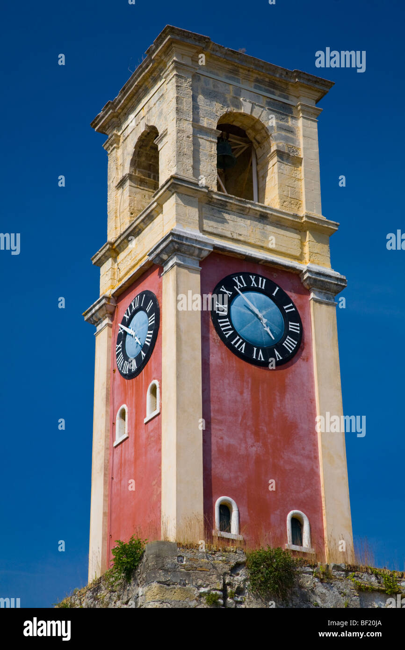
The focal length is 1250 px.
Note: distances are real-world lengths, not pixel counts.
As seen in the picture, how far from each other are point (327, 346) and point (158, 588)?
863 cm

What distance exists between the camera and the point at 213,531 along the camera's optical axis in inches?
1045

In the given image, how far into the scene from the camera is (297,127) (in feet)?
111

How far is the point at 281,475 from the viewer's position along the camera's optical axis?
1115 inches

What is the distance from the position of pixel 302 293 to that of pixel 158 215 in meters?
4.06

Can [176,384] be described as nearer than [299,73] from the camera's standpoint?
Yes

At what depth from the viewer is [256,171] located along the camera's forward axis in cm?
3366

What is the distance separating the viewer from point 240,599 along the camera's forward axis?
25188mm

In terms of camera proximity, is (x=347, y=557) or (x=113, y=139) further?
(x=113, y=139)

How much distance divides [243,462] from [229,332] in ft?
10.5

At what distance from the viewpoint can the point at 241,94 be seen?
3300cm

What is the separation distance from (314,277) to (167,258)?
393 centimetres

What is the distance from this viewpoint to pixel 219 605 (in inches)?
978

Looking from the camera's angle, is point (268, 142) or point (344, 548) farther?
point (268, 142)

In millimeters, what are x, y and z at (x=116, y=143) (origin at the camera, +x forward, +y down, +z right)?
(34969, -5089, -2404)

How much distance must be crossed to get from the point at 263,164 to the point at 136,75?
163 inches

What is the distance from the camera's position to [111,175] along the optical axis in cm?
3497

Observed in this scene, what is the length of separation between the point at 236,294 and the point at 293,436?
366cm

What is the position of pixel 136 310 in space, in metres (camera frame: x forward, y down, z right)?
(30.86, -0.35, -1.62)

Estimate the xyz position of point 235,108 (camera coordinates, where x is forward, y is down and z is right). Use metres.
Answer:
(32.75, -5.69, 0.88)

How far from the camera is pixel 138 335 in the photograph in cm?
3044
